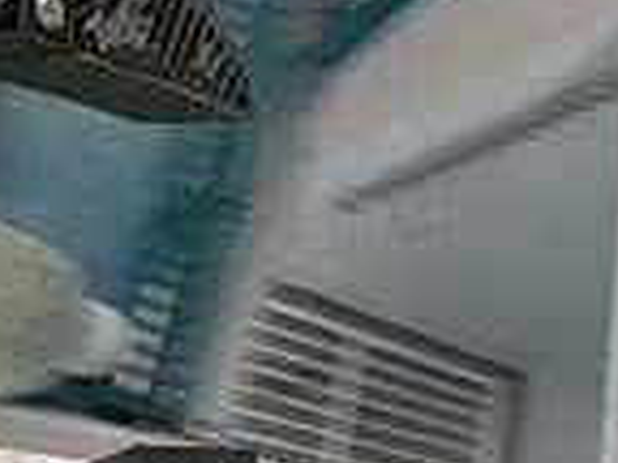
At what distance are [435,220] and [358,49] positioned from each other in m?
0.330

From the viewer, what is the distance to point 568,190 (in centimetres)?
52.0

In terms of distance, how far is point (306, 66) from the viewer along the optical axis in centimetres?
29.8

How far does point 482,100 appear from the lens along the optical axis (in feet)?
1.500

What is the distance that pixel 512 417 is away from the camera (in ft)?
2.795

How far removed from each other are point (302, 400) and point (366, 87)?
0.344 meters

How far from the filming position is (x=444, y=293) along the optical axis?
0.718 m

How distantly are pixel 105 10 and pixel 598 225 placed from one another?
17.58 inches

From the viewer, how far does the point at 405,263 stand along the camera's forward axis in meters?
0.678

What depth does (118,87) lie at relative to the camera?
0.161 m

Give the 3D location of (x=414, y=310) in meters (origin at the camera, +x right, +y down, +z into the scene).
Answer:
(0.086, 0.065, 0.767)

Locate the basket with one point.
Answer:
[96,165]

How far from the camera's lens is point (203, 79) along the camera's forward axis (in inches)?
6.77

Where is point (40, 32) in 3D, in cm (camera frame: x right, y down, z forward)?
(-3.5, -2.7, 14.2)

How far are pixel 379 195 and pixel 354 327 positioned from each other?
0.246 m

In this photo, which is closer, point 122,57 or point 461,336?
point 122,57
